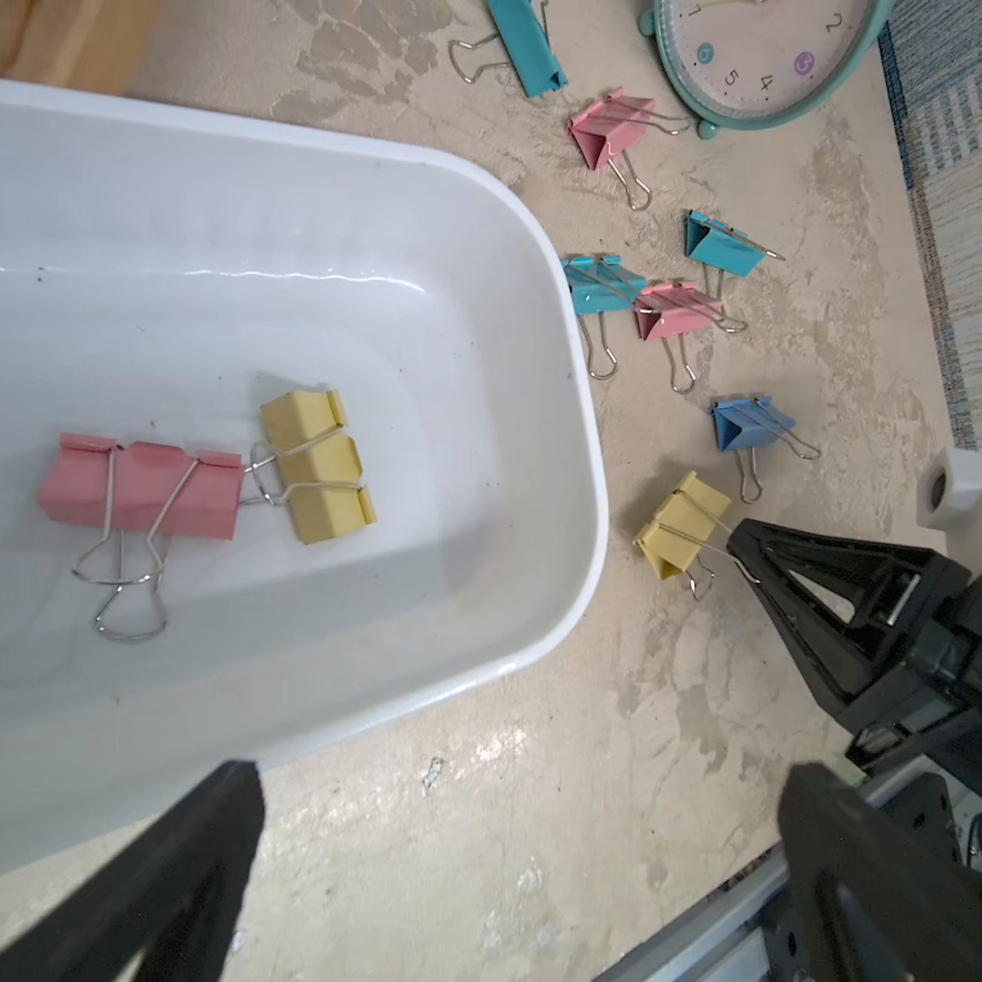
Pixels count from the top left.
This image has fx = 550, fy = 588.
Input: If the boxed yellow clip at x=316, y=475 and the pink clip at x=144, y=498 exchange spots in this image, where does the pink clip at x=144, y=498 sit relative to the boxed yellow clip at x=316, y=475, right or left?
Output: right
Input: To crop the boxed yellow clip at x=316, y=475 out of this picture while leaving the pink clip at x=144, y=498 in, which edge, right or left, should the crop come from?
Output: right
